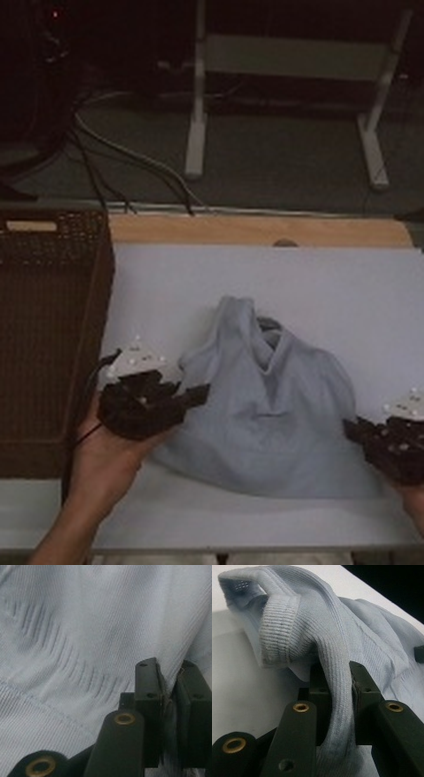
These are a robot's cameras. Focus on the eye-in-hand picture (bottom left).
**Question:** Am I right that the spot at (x=160, y=680) is closer to the camera than the spot at (x=99, y=643), or not? (Y/N)
**Answer:** Y

**Question:** Please tell me the depth of the spot at (x=6, y=650) as seen from the camera. In centimeters, please.
**Answer:** 18.3

**Question:** What's the camera depth reading for the spot at (x=118, y=598) in centimeters?
**Answer:** 14.9

**Question:** Depth estimate for the spot at (x=119, y=673), please. In centimeters, please.
**Answer:** 14.9

**Question:** What's the z-distance of the spot at (x=205, y=735) from the camera in centimeters?
**Answer:** 7.5

**Question:** the spot at (x=206, y=644) further than 30cm from cam
(Y/N)
**Answer:** N

**Question:** How long would a straight line from the spot at (x=118, y=598) to the spot at (x=160, y=680) be in centimeters?
**Answer:** 7.3

**Question:** Compute the norm of the vector from the spot at (x=99, y=643) to the spot at (x=6, y=650). In centimeters, please.
**Answer:** 7.1

